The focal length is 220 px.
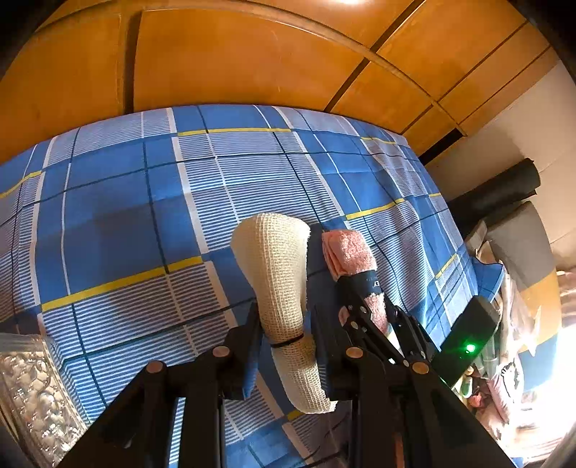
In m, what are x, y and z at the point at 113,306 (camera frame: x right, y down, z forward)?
(-0.135, 0.043, 0.131)

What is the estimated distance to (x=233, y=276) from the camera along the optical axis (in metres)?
0.19

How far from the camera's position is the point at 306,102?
356mm

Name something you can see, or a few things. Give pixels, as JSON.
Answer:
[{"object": "cream mesh roll", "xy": [281, 273]}]

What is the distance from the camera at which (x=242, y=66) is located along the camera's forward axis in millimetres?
228

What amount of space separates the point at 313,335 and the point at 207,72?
1.083 feet

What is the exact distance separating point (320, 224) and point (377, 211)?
0.398ft

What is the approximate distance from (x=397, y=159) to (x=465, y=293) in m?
0.35

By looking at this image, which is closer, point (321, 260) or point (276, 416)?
point (276, 416)

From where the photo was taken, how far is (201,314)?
164 mm

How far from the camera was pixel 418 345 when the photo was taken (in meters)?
0.18

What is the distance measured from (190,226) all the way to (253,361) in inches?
5.67

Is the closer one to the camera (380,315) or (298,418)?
(298,418)

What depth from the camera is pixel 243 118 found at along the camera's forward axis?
263mm

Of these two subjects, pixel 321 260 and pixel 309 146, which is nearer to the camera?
pixel 321 260

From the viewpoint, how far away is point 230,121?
0.25m

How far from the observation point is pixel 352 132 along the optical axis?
384 millimetres

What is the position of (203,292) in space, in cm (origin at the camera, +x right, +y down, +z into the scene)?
(-6.8, 3.3, 17.1)
